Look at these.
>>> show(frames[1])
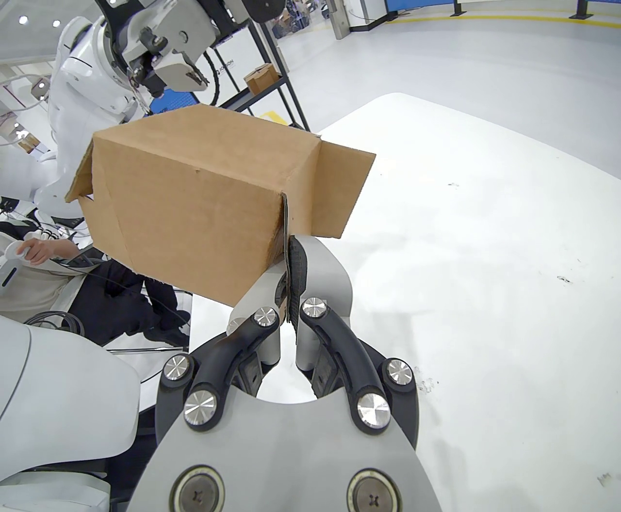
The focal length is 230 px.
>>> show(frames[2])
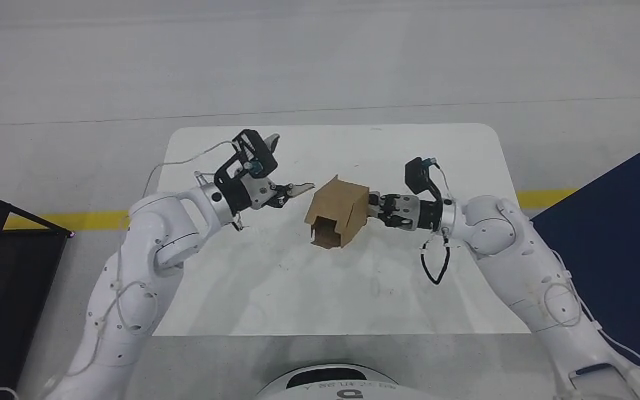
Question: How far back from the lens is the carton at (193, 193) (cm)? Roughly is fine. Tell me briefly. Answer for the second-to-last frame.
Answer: Estimated at 10 cm.

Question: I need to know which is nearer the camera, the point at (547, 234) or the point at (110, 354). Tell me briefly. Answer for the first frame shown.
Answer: The point at (547, 234) sits closer.

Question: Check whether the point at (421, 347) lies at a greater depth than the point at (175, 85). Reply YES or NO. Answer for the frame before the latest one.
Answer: YES

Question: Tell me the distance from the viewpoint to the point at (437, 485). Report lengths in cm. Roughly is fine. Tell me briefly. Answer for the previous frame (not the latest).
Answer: About 16 cm.

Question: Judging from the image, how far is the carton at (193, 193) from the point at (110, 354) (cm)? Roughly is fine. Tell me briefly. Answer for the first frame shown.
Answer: Estimated: 44 cm.

